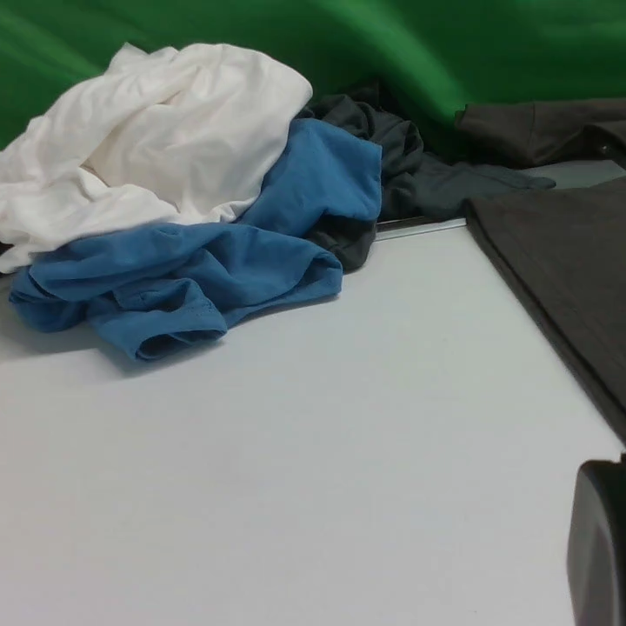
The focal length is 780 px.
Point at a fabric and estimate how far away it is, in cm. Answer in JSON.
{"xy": [161, 281], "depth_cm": 47.1}
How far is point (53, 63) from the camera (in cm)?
59.6
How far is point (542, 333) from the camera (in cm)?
44.1
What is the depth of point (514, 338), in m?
0.441
